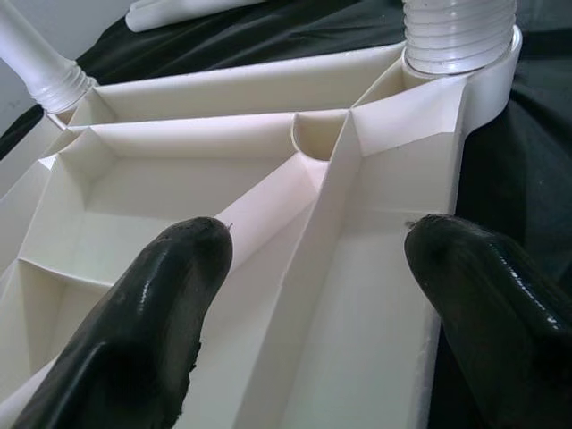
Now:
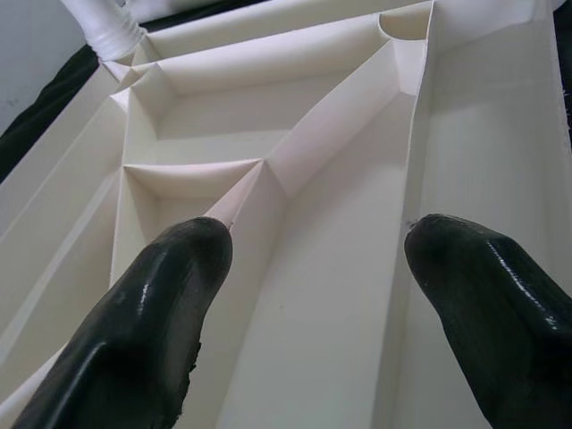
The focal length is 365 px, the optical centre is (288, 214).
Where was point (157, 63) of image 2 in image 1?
[91, 128]
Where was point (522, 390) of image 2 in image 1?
on the gripper
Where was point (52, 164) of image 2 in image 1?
out of view
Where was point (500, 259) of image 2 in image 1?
on the gripper
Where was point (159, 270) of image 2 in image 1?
on the gripper
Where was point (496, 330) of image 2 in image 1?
on the gripper
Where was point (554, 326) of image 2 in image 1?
on the gripper
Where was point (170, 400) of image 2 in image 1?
on the gripper
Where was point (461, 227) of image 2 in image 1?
on the gripper
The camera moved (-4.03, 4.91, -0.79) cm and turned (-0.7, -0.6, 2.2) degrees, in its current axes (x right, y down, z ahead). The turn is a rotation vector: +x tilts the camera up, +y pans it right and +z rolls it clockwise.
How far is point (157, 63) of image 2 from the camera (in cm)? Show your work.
Match in image 1: (91, 128)
Lens distortion: small
With the camera's turn undone = (91, 128) rotated by (0.7, 0.6, -2.2) degrees = (92, 131)
Disparity in y = 131 - 63 = 68 px
Pixels from centre = 131 - 214 = -83 px
Depth = (focal length * move down - pixels from centre * move ahead) / disparity = (365 * 4.91 - (-83) * (-0.79)) / 68 = (1792.15 - 65.57) / 68 = 1726.58 / 68 = 25.4 cm
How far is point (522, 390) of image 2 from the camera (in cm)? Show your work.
Match in image 1: it moves with the camera, so can't triangulate
Depth: about 6.1 cm
